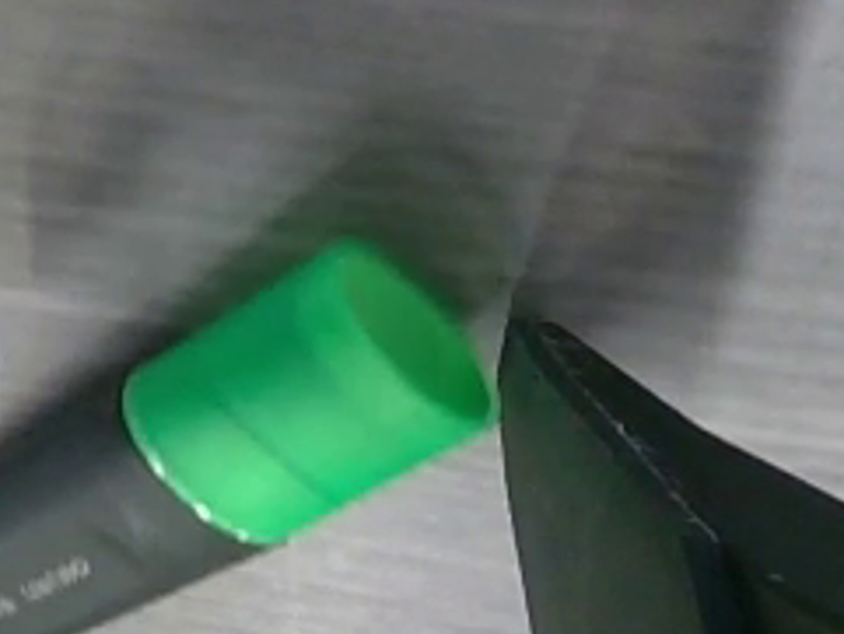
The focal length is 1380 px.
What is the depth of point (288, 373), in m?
0.140
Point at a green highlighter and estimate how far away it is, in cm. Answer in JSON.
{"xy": [341, 380], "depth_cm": 13.8}
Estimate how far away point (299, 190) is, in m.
0.146
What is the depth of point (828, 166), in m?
0.132
